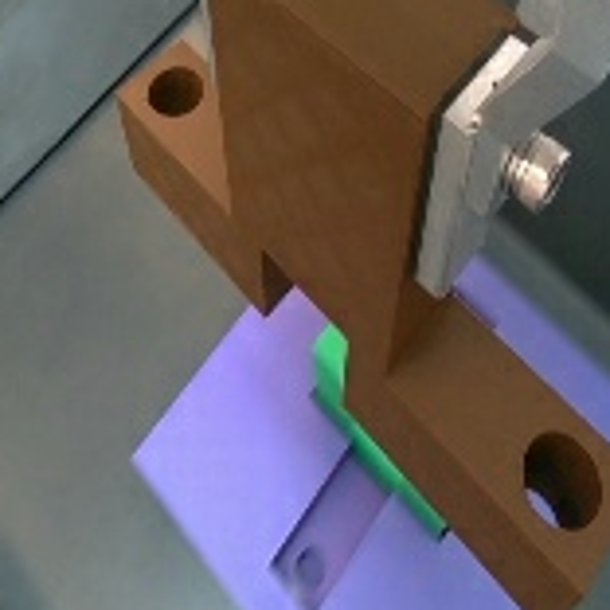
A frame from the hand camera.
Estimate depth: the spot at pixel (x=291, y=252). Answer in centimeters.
16.6 centimeters.
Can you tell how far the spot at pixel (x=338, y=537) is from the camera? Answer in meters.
0.382 meters.
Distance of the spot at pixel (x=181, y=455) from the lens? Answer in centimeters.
38.2 centimeters.
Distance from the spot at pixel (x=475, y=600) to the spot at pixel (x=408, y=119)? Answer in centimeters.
29.6 centimeters.
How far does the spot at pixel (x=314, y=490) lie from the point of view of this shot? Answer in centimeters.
37.1 centimeters.
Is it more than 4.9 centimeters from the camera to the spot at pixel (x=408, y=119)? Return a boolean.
True
